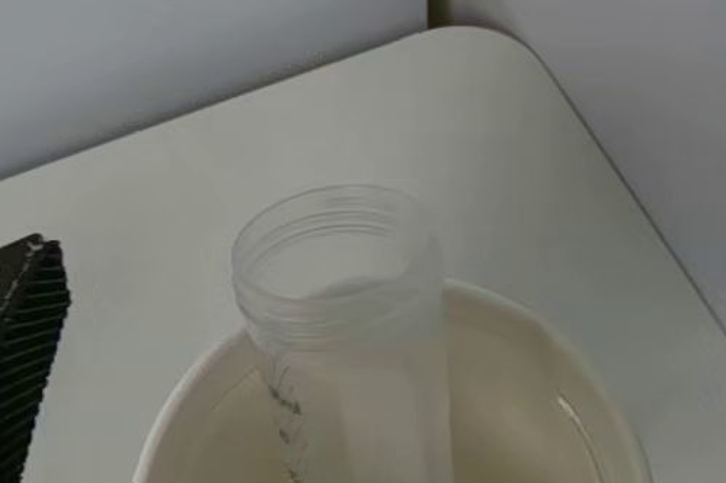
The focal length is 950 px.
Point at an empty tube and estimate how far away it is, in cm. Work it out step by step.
Position in the image: (351, 400)
Opposite edges: (285, 470), (449, 430)
Apparent span = √((449 - 285)² + (470 - 430)²) = 169 px
True span ≈ 2.7 cm
Distance from the camera = focal length · true span / apparent span = 950 · 2.7 / 169 = 15.2 cm
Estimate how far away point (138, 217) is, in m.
0.288
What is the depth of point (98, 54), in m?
0.296
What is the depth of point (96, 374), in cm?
26.2
